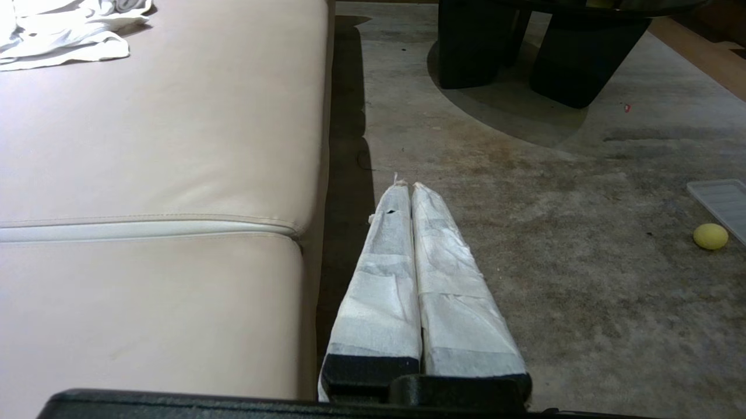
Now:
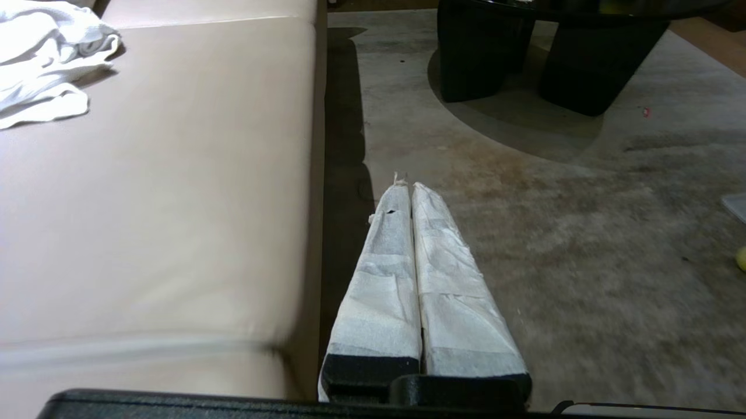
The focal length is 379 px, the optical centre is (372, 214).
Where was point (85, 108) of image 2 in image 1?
[126, 52]
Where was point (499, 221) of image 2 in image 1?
[486, 193]
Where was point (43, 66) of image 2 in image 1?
[86, 16]
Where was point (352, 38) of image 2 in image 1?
[357, 26]
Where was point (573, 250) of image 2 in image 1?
[551, 221]
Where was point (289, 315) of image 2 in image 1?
[306, 212]
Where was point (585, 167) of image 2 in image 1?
[567, 152]
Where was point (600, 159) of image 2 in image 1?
[581, 146]
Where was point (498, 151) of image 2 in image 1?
[488, 134]
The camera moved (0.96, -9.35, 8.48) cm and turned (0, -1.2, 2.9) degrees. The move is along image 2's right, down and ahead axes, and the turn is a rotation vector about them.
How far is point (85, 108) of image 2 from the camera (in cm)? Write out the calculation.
Same point in image 1: (126, 52)
Lens distortion: small
Corrected for the turn = (126, 52) rotated by (0, 1.2, -2.9) degrees = (129, 66)
Parallax in x = 129 - 85 = 44 px
Pixels from centre = 129 - 372 = -243 px
Depth = (focal length * move right - pixels from centre * move ahead) / parallax = (379 * 0.96 - (-243) * 8.48) / 44 = (363.84 - (-2060.64)) / 44 = 2424.48 / 44 = 55.1 cm
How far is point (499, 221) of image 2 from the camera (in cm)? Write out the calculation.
Same point in image 1: (486, 193)
Lens distortion: small
Corrected for the turn = (486, 193) rotated by (0, 1.2, -2.9) degrees = (493, 187)
Parallax in y = 187 - 221 = -34 px
Pixels from centre = 187 - 214 = -27 px
Depth = (focal length * move down - pixels from centre * move ahead) / parallax = (379 * (-9.35) - (-27) * 8.48) / (-34) = (-3543.65 - (-228.96)) / (-34) = -3314.69 / (-34) = 97.5 cm
